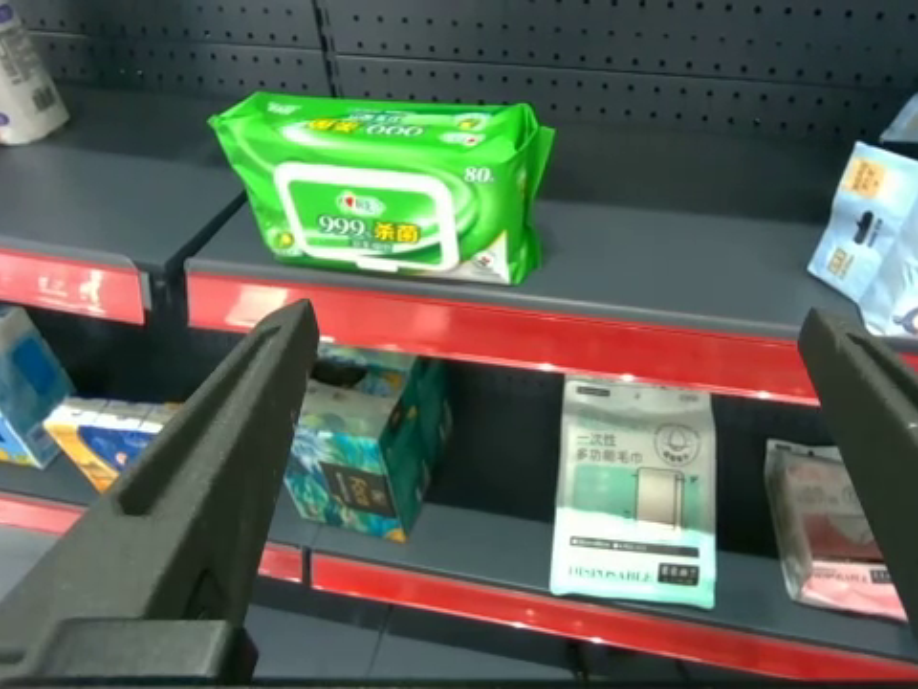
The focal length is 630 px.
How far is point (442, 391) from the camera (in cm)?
77.9
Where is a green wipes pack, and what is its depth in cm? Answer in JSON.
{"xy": [391, 182], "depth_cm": 37.5}
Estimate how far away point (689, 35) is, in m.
0.563
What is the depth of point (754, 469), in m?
0.819
